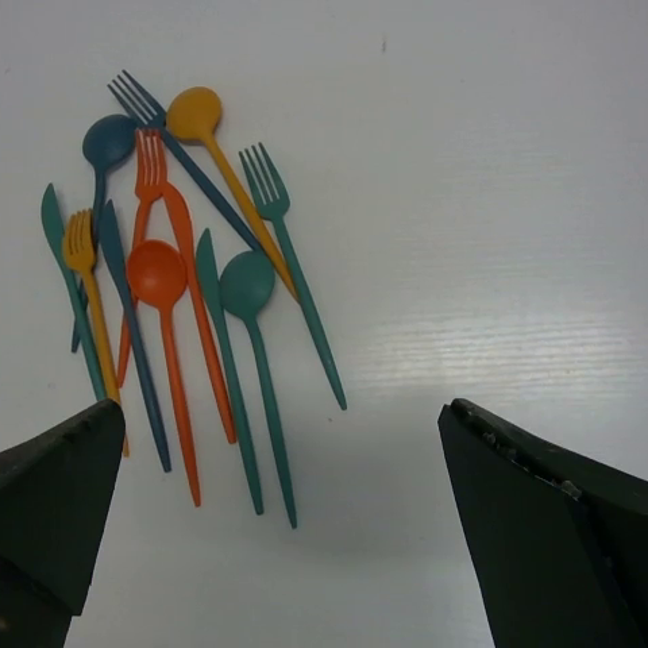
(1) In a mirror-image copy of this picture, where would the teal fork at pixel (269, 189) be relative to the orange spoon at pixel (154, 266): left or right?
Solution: Left.
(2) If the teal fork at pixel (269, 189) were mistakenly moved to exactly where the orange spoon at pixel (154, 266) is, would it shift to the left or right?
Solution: Left.
